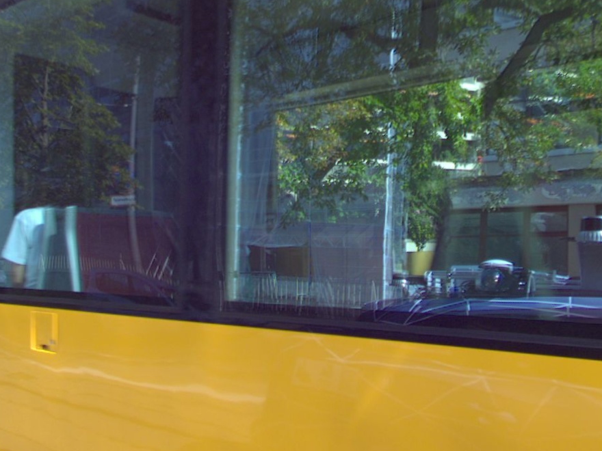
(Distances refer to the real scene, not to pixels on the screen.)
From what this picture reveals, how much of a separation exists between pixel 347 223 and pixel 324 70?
990 mm

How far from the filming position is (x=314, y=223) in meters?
4.77

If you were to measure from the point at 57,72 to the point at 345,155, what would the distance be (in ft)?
7.94

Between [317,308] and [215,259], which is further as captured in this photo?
[317,308]

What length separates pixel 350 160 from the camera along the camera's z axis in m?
4.54

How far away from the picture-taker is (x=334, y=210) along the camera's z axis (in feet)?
15.3

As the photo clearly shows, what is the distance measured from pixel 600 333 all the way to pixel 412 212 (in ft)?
7.98

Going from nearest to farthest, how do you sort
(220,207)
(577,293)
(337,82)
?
(220,207)
(577,293)
(337,82)

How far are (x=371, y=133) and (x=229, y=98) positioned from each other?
2633 mm

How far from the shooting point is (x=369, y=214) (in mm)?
4617

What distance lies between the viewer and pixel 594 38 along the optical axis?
12.8 ft

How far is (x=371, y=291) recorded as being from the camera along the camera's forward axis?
4468 mm

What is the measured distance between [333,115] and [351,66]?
0.35 metres

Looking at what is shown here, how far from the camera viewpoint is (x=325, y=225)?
472 cm

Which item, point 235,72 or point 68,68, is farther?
point 68,68

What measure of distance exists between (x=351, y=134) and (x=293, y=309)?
1215 mm

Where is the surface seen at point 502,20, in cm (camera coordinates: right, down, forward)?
(44, -45, 161)

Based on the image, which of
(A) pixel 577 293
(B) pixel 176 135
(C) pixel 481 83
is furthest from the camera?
(A) pixel 577 293

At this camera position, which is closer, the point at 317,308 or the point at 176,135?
the point at 176,135

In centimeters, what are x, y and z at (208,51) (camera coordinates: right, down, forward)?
(-27, -50, 201)

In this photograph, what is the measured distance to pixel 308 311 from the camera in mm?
4004

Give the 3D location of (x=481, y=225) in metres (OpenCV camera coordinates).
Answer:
(0.38, 0.00, 1.54)

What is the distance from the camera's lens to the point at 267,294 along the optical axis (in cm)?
408
